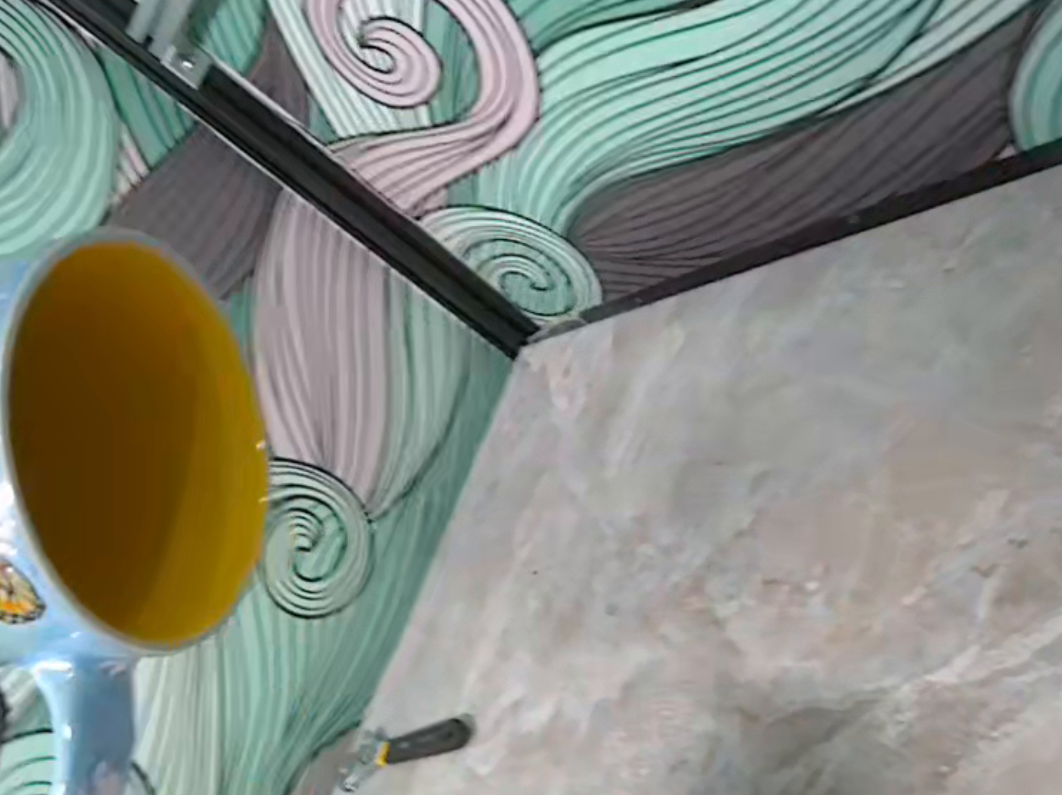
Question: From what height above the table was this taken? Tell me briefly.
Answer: The camera is 13.8 in above the table.

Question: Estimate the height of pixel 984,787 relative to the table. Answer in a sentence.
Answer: Relative to the table, the height of pixel 984,787 is 0.0 in.

